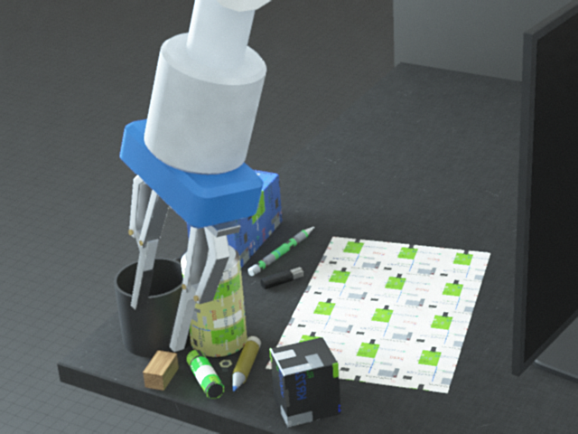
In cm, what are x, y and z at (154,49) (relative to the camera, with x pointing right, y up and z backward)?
(-46.0, 57.4, -438.5)

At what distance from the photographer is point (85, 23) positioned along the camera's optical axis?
4632 millimetres

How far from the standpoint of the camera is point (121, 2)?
4.806m

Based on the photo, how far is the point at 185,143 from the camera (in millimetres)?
861

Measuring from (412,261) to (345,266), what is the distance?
86mm

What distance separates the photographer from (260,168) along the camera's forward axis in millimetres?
3580

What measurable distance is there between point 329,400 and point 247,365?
12.2 centimetres

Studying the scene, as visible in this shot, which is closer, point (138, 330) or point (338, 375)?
point (338, 375)

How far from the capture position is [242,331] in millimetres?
1488

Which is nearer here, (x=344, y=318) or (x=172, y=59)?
(x=172, y=59)

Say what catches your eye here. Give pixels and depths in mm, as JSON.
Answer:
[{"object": "box", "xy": [305, 381], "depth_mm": 1350}, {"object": "mug", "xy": [160, 310], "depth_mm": 1465}]

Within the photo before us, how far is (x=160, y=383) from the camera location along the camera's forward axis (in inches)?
56.62

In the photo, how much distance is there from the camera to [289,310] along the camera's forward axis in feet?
5.134

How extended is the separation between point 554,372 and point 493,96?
739 mm

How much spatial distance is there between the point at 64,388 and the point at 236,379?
140.4 cm

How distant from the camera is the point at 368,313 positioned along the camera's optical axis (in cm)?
154.9

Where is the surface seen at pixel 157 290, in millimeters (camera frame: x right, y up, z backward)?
(-159, -89, -1549)

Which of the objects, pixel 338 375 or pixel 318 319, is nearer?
pixel 338 375
